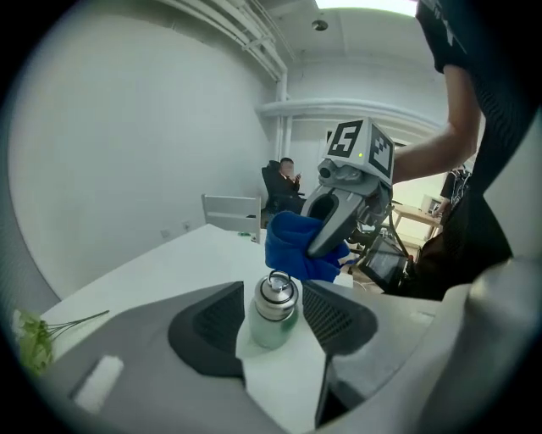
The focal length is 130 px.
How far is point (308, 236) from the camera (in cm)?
16.3
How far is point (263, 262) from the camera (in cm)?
36.1
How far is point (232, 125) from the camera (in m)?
1.551
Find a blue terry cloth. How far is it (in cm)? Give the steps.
Location: (290, 232)
Edge pixels: (293, 276), (316, 219)
Size in the image = √((316 - 293)² + (276 - 219)²) = 61 px
Physical size ≈ 8.4 cm
Depth = focal length · physical size / size in the image = 130 · 8.4 / 61 = 17.9 cm
